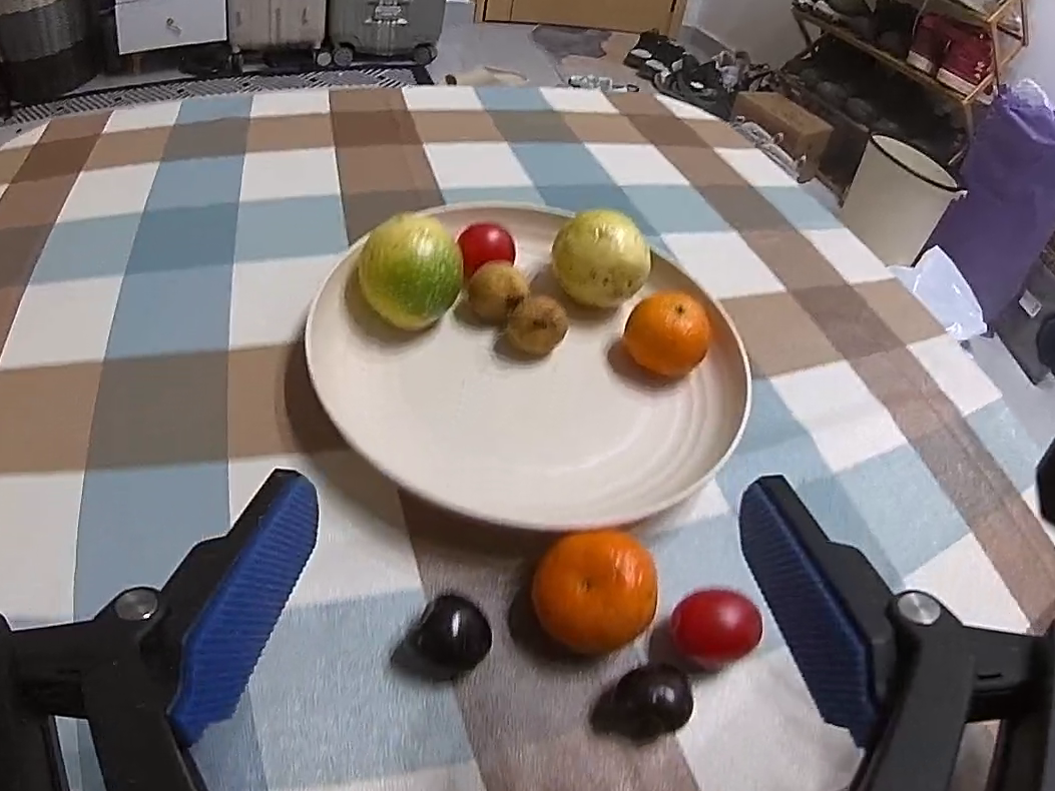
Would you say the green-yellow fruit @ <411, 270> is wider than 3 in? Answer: No.
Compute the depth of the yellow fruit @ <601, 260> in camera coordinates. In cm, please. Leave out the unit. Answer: 29.0
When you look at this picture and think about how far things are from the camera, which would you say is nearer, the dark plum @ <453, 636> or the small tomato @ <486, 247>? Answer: dark plum
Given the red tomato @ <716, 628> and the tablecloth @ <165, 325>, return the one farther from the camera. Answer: tablecloth
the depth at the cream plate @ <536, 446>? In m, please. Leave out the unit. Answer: 0.249
